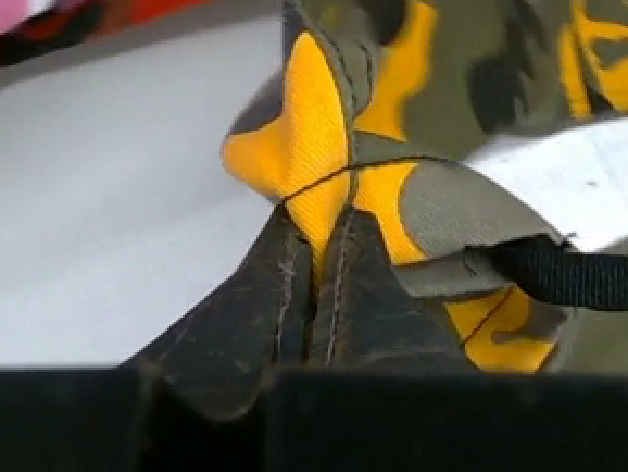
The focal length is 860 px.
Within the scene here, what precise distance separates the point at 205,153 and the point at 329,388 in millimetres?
438

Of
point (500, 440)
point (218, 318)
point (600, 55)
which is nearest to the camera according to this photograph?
point (500, 440)

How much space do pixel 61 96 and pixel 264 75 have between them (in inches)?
4.47

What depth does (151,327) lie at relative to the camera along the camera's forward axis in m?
0.47

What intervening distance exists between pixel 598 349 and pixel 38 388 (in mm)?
439

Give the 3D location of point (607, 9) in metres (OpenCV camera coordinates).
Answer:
(0.156, -0.120, 0.436)

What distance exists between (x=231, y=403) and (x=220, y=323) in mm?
25

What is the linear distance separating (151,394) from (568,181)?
0.43 meters

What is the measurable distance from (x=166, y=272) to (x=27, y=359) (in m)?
0.09

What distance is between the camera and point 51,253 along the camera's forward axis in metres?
0.48

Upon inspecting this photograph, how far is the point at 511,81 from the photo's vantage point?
42.4cm

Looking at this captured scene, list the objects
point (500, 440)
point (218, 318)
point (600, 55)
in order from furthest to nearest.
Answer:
point (600, 55)
point (218, 318)
point (500, 440)

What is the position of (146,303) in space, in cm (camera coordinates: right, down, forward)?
(-8.9, 3.5, 47.3)

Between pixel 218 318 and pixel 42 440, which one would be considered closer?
pixel 42 440

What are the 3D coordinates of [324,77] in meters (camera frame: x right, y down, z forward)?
(0.002, -0.028, 0.148)

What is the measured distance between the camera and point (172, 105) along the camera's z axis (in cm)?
46.9

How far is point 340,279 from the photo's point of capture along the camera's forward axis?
0.11 metres

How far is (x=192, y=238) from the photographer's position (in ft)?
1.54

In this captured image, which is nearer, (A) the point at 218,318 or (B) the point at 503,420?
(B) the point at 503,420

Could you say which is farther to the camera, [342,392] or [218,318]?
[218,318]

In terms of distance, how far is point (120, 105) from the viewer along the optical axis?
47.2cm

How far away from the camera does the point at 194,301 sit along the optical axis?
47.0 centimetres

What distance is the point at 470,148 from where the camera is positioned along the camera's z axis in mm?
425
